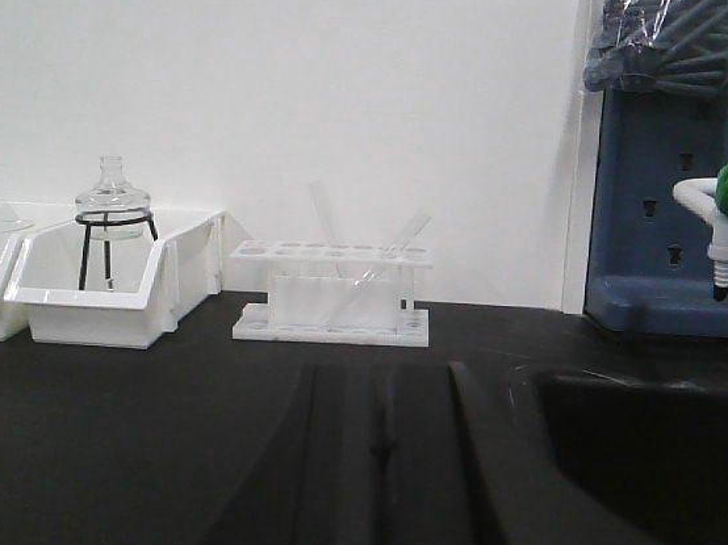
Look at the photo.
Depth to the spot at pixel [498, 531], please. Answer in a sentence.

The z-distance from the camera to the spot at pixel [498, 531] is 7.1cm.

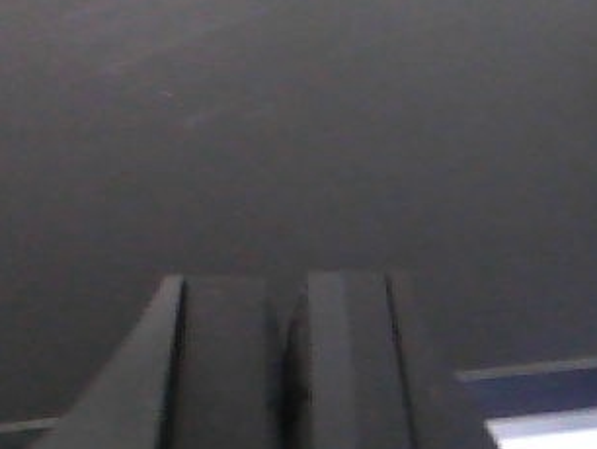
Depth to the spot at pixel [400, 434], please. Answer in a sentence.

The z-distance from the camera to the spot at pixel [400, 434] is 8.8cm.

